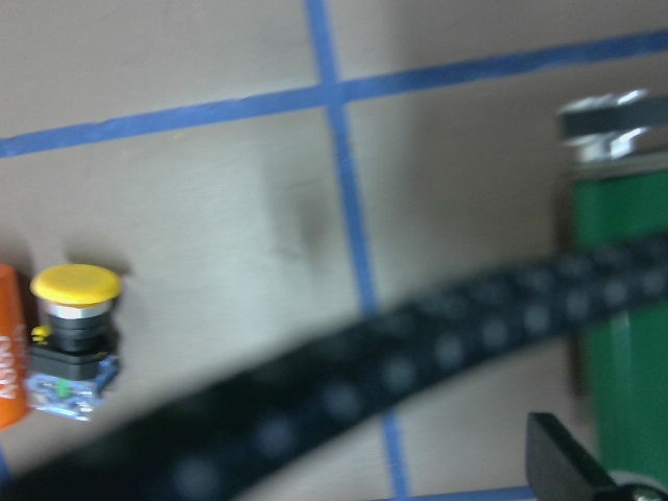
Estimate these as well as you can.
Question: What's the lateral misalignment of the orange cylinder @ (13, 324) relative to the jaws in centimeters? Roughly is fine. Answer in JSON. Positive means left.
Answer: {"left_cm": 18}

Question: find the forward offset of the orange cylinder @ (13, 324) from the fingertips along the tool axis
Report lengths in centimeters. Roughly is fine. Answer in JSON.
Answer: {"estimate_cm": 9}

